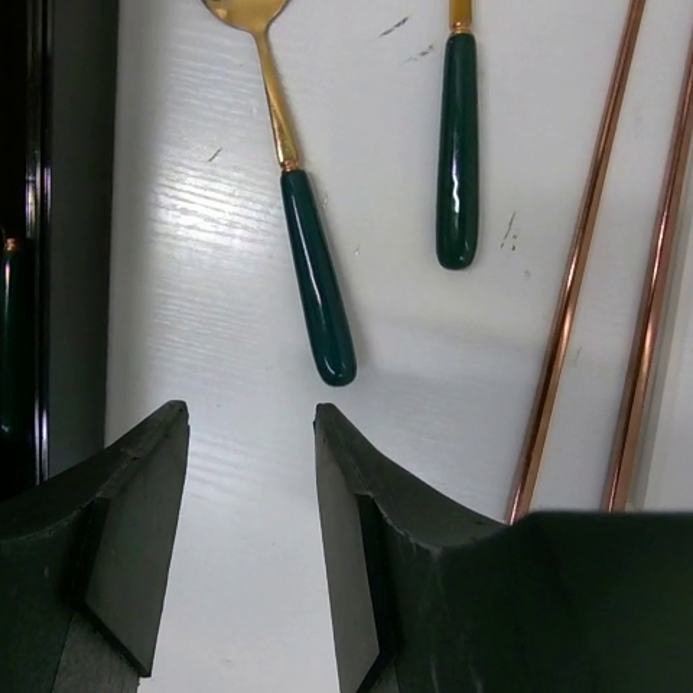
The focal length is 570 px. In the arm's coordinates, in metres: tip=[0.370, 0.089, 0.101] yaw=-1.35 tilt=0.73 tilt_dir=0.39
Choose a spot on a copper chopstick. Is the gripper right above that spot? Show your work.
Copper chopstick: at (635, 397)
Going straight down, the gripper lands at: (289, 358)
Error right in the picture ≈ 0.132 m
Error up in the picture ≈ -0.010 m
Picture right, in the arm's axes = (cos(yaw), sin(yaw)) = (cos(-1.35), sin(-1.35)) = (0.219, -0.976)
Picture up, in the arm's axes = (-sin(yaw), cos(yaw)) = (0.976, 0.219)
Move = error right * picture right + error up * picture up = 0.132 * (0.219, -0.976) + (-0.010) * (0.976, 0.219) = (0.019, -0.131) m
Target = tip + move = (0.370, 0.089) + (0.019, -0.131) = (0.389, -0.042) m
Distance to move = sqrt(0.019^2 + (-0.131)^2) = 0.132 m
Lined up (within 0.02 m)? 0.132 >= 0.02, so no
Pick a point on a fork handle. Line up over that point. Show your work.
Fork handle: at (324, 309)
Going straight down, the gripper lands at: (289, 358)
Error right in the picture ≈ 0.014 m
Error up in the picture ≈ 0.021 m
Picture right, in the arm's axes = (cos(yaw), sin(yaw)) = (cos(-1.35), sin(-1.35)) = (0.219, -0.976)
Picture up, in the arm's axes = (-sin(yaw), cos(yaw)) = (0.976, 0.219)
Move = error right * picture right + error up * picture up = 0.014 * (0.219, -0.976) + 0.021 * (0.976, 0.219) = (0.024, -0.009) m
Target = tip + move = (0.370, 0.089) + (0.024, -0.009) = (0.394, 0.080) m
Distance to move = sqrt(0.024^2 + (-0.009)^2) = 0.026 m
Lined up already (within 0.02 m)? 0.026 >= 0.02, so no
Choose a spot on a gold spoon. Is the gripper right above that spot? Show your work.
Gold spoon: at (302, 220)
Going straight down, the gripper lands at: (289, 358)
Error right in the picture ≈ 0.005 m
Error up in the picture ≈ 0.055 m
Picture right, in the arm's axes = (cos(yaw), sin(yaw)) = (cos(-1.35), sin(-1.35)) = (0.219, -0.976)
Picture up, in the arm's axes = (-sin(yaw), cos(yaw)) = (0.976, 0.219)
Move = error right * picture right + error up * picture up = 0.005 * (0.219, -0.976) + 0.055 * (0.976, 0.219) = (0.055, 0.007) m
Target = tip + move = (0.370, 0.089) + (0.055, 0.007) = (0.425, 0.096) m
Distance to move = sqrt(0.055^2 + 0.007^2) = 0.055 m
Lined up (within 0.02 m)? 0.055 >= 0.02, so no
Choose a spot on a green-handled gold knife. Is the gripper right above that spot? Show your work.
Green-handled gold knife: at (458, 155)
Going straight down, the gripper lands at: (289, 358)
Error right in the picture ≈ 0.061 m
Error up in the picture ≈ 0.077 m
Picture right, in the arm's axes = (cos(yaw), sin(yaw)) = (cos(-1.35), sin(-1.35)) = (0.219, -0.976)
Picture up, in the arm's axes = (-sin(yaw), cos(yaw)) = (0.976, 0.219)
Move = error right * picture right + error up * picture up = 0.061 * (0.219, -0.976) + 0.077 * (0.976, 0.219) = (0.089, -0.043) m
Target = tip + move = (0.370, 0.089) + (0.089, -0.043) = (0.459, 0.046) m
Distance to move = sqrt(0.089^2 + (-0.043)^2) = 0.099 m
Lined up (within 0.02 m)? 0.099 >= 0.02, so no
